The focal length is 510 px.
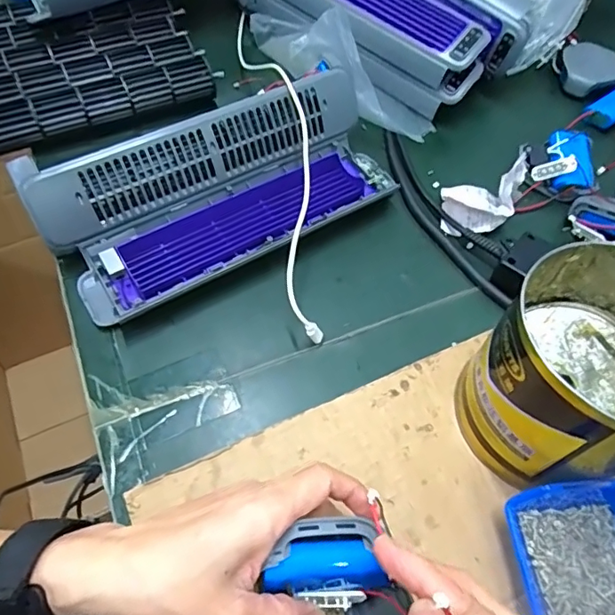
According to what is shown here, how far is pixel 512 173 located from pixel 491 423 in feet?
0.76

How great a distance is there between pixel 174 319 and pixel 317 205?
0.16 m

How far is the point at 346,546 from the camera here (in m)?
0.27

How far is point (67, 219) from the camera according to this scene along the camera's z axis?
40.1cm

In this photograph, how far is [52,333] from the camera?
105.3cm

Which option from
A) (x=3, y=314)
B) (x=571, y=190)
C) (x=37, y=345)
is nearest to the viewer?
(x=571, y=190)

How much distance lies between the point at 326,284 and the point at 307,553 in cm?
22.2

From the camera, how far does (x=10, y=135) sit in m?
0.48

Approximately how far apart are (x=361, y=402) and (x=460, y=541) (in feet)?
0.36

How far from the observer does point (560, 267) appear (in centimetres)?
32.2

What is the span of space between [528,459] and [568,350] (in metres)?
0.08

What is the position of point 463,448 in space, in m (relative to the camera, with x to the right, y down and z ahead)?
(0.109, 0.098, 0.357)

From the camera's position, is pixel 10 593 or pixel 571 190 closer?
pixel 10 593

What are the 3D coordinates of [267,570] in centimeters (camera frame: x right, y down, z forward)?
(-2.0, 13.1, 25.6)

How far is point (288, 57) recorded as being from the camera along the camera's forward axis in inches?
21.31

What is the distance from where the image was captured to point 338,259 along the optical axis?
1.468ft

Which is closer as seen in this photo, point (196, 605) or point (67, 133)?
point (196, 605)

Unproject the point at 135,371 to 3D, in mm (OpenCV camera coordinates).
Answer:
(-129, 48, 386)

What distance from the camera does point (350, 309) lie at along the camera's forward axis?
42.1 cm

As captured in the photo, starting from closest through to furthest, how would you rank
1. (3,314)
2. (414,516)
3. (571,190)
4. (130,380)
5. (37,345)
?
(414,516) < (130,380) < (571,190) < (3,314) < (37,345)

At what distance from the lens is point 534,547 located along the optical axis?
31.7cm

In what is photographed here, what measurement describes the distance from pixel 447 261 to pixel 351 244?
0.09 m

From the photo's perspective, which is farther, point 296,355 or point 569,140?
point 569,140
